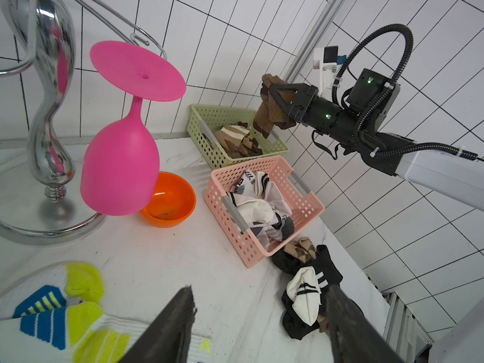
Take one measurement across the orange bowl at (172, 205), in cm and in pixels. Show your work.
Physical span ≈ 10.6 cm
Edge pixels: (158, 227), (182, 178)
Span in pixels = sqrt((182 - 158)^2 + (227 - 178)^2) = 55 px
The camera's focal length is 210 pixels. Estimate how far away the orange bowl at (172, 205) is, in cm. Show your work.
Distance = focal length * physical span / span in pixels = 210 * 10.6 / 55 = 40.5 cm
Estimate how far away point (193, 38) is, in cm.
47.5
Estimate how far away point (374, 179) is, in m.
0.652
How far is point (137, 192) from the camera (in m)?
0.253
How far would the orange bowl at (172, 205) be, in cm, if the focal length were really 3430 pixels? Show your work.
Distance = focal length * physical span / span in pixels = 3430 * 10.6 / 55 = 661.1 cm
